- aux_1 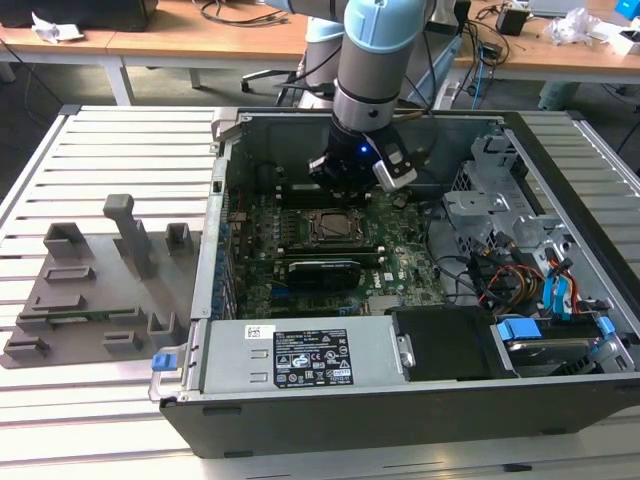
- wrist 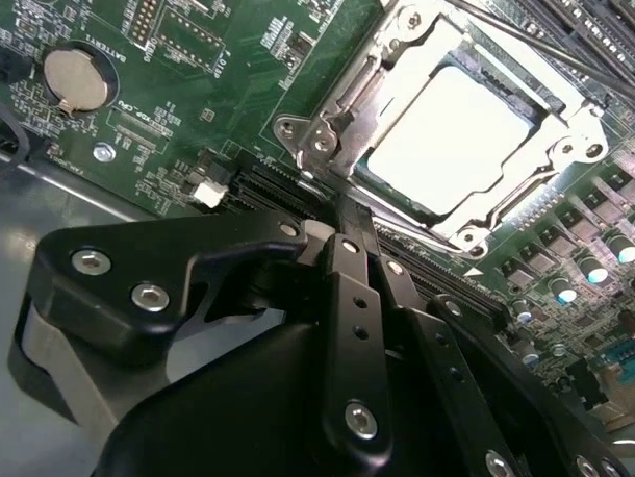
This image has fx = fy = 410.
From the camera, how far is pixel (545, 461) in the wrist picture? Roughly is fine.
Its depth is about 8 centimeters.
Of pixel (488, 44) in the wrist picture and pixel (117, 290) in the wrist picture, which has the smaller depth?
Going with pixel (117, 290) in the wrist picture.
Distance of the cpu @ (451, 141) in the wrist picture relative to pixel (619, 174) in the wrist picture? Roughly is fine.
It's about 7 centimeters.
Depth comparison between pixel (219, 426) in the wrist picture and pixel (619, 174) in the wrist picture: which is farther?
Pixel (619, 174) in the wrist picture sits farther back.
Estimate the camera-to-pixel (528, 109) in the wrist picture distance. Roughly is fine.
Somewhere near 14 centimeters.
